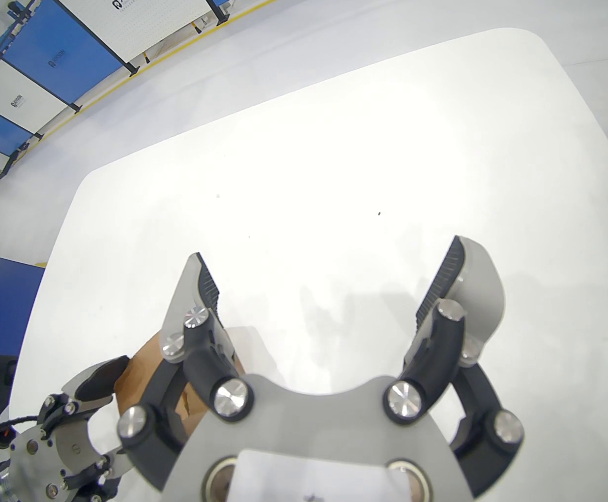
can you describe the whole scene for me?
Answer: a grey and black gripper with its fingers open reaches over a mostly empty white table with rounded corners. a brown object is partly hidden behind its left finger, next to part of another robot gripper. blue and white panels stand on a pale floor in the background, near a yellow line.
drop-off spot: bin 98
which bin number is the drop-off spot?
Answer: it's bin 98.
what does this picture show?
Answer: an open two-fingered robot gripper over a white table, with a brown object and another gripper at the lower left.
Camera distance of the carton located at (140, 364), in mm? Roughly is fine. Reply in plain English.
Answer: Maybe 212 millimetres.
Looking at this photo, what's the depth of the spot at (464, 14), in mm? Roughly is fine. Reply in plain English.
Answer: Roughly 1136 millimetres from the viewpoint.
